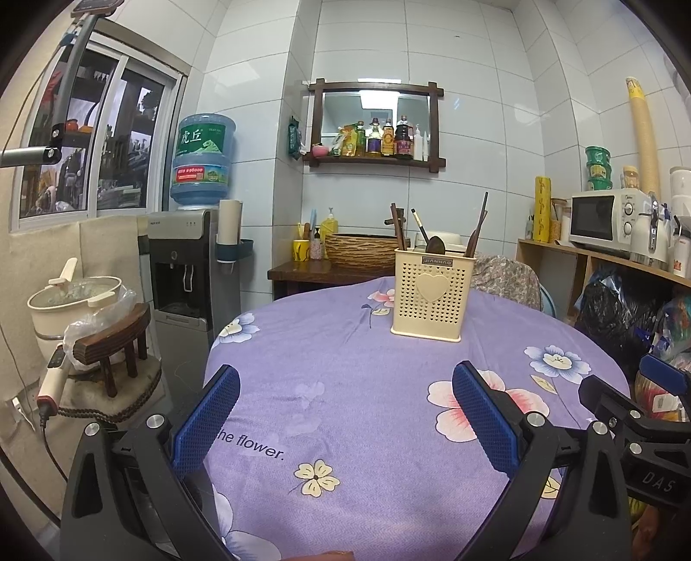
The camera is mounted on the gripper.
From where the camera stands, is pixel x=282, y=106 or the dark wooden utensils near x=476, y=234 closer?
dark wooden utensils near x=476, y=234
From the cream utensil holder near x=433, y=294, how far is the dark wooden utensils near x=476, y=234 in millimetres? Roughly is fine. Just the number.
137
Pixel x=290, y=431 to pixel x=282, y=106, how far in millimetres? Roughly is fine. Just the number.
1219
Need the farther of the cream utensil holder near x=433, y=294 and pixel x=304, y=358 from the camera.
cream utensil holder near x=433, y=294
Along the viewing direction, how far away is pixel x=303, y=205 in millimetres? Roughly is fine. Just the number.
1428
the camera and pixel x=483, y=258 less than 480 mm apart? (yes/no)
no
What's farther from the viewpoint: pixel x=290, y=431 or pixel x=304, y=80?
pixel x=304, y=80
